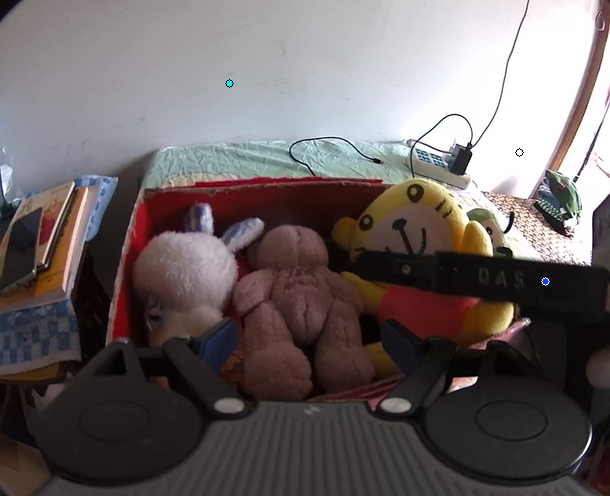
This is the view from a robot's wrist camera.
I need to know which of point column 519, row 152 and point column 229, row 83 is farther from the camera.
Point column 519, row 152
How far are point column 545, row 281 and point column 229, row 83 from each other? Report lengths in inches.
23.9 inches
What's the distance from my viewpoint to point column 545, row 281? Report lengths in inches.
3.1 inches
